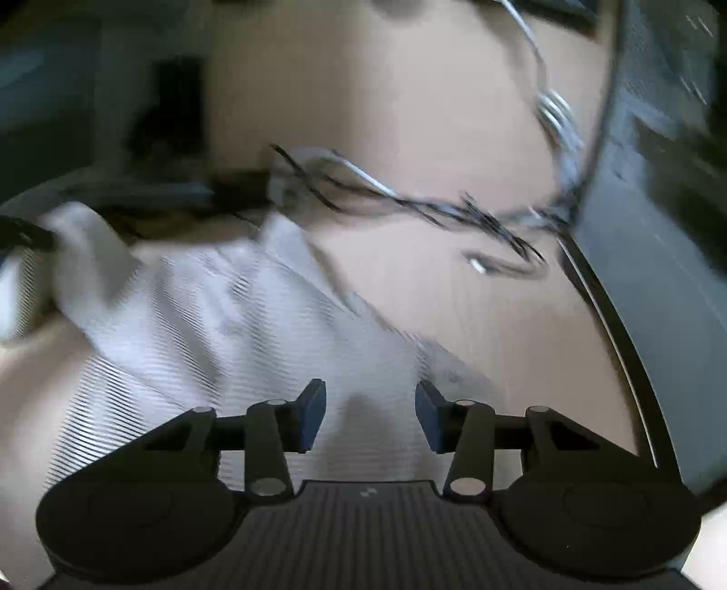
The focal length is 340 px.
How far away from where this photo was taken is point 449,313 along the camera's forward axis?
0.280 m

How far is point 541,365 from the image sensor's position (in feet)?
0.794

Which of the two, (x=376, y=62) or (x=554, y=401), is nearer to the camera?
(x=554, y=401)

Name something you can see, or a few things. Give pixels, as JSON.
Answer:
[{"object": "garment", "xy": [191, 327]}]

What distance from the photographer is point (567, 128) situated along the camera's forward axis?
307 millimetres

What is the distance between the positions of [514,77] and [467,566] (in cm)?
43.5

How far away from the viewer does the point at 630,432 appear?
0.630 ft

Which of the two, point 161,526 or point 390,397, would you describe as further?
point 390,397

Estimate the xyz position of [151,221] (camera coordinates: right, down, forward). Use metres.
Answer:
(-0.290, -0.117, 0.368)

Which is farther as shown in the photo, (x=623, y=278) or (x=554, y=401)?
(x=623, y=278)

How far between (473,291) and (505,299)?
0.032 m

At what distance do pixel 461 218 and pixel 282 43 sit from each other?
31.4cm

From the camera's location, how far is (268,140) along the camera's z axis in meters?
0.389

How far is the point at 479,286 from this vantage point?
311 mm

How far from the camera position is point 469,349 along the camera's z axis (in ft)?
0.825

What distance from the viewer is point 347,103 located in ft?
1.154

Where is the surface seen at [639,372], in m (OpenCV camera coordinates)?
(0.220, 0.051, 0.210)

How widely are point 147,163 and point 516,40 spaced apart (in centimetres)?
40.2
